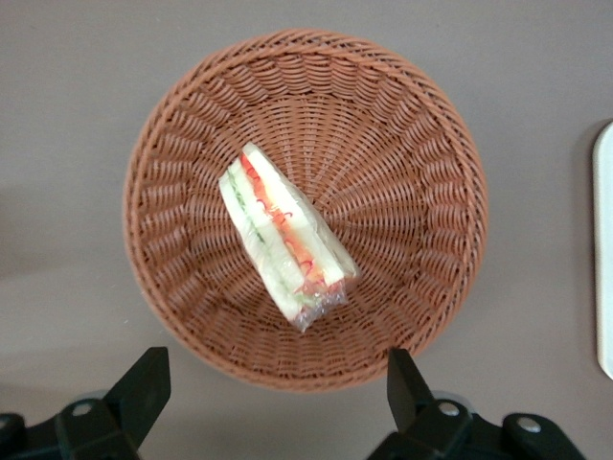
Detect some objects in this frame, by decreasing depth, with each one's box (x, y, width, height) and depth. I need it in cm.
brown wicker basket: [125, 30, 363, 362], 33.3 cm
wrapped sandwich: [219, 143, 140, 189], 25.9 cm

